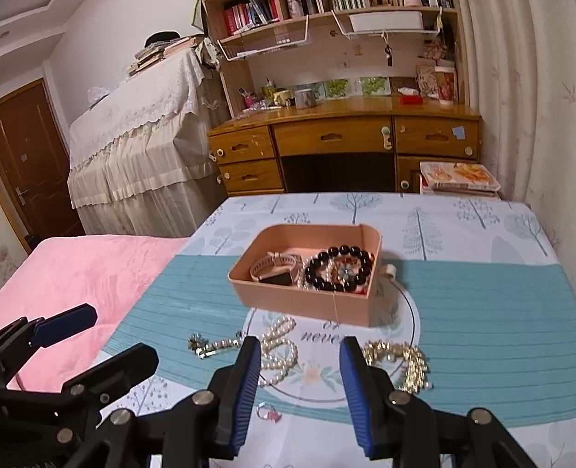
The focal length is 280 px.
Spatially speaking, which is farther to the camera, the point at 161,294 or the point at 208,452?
the point at 161,294

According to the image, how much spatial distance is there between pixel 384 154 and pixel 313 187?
0.468 metres

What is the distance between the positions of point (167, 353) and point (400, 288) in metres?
0.307

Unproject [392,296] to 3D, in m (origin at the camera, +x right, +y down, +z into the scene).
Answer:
(0.125, 0.073, 0.312)

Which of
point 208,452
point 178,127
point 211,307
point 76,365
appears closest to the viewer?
point 208,452

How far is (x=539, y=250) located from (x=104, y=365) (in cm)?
51.3

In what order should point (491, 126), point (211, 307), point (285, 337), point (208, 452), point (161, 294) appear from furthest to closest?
point (491, 126), point (161, 294), point (211, 307), point (285, 337), point (208, 452)

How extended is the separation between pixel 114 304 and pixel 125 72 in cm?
175.0

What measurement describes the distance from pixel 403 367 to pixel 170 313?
0.322 m

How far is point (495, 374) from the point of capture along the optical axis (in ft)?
0.629

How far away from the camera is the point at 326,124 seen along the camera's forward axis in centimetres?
105.3

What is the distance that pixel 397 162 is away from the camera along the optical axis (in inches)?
40.75

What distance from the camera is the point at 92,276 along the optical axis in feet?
2.601

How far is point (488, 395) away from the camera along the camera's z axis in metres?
0.177

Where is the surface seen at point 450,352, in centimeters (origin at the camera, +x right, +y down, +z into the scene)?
(16.4, 11.5, 23.0)

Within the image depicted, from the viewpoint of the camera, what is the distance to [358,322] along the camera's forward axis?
0.285m

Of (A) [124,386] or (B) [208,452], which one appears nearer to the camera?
(B) [208,452]

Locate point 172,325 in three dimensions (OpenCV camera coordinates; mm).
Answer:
(-163, 123, 352)

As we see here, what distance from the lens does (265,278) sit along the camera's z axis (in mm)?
356

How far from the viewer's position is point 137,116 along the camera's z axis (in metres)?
1.371

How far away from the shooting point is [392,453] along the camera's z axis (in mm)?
54

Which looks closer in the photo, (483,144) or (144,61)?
(483,144)

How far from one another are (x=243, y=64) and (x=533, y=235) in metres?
1.631
